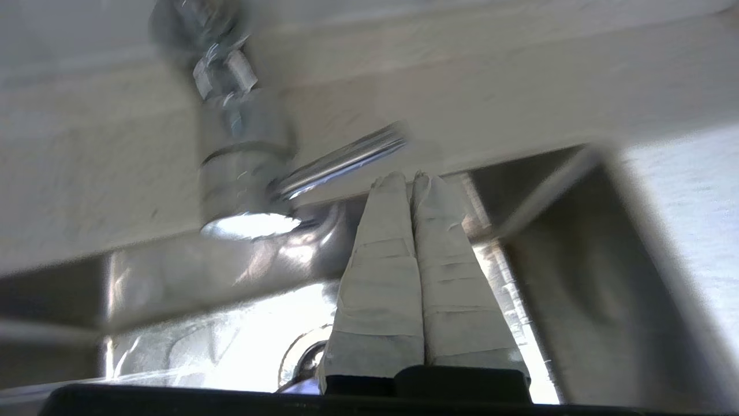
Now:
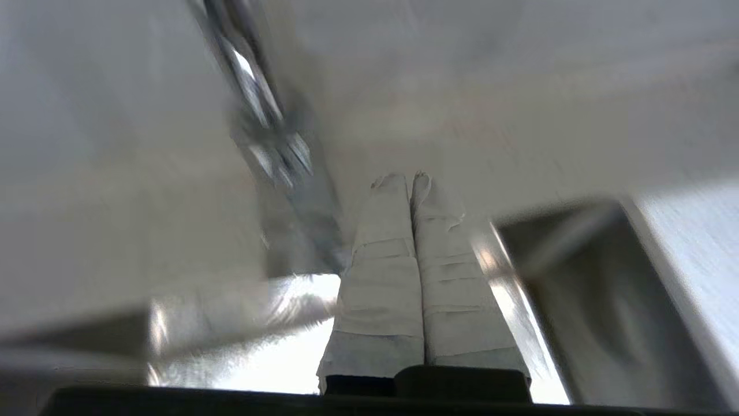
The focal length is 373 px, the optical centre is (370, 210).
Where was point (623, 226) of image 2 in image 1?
[602, 176]
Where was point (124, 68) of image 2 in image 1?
out of view
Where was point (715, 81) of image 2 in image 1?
[704, 24]
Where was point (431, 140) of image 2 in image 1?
[402, 81]
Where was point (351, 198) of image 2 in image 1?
[312, 142]
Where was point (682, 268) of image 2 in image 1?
[666, 216]
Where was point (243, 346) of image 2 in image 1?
[205, 314]
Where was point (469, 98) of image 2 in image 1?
[443, 33]
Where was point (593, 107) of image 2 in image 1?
[576, 49]
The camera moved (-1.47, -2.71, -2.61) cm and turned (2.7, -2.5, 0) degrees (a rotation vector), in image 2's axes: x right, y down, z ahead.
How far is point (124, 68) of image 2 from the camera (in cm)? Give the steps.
In image 1: out of view, so can't triangulate
Depth ≈ 23.3 cm
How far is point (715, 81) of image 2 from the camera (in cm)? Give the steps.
In image 1: (704, 24)
Lens distortion: small
Corrected for the turn = (704, 24) rotated by (-2.7, 2.5, 0) degrees = (726, 38)
Parallax in y = 38 - 81 = -43 px
Pixels from centre = 38 - 210 = -172 px
Depth = (focal length · move down - pixels from centre · move ahead) / parallax = (373 · (-2.71) - (-172) · (-2.61)) / (-43) = (-1010.83 - 448.92) / (-43) = -1459.75 / (-43) = 33.9 cm
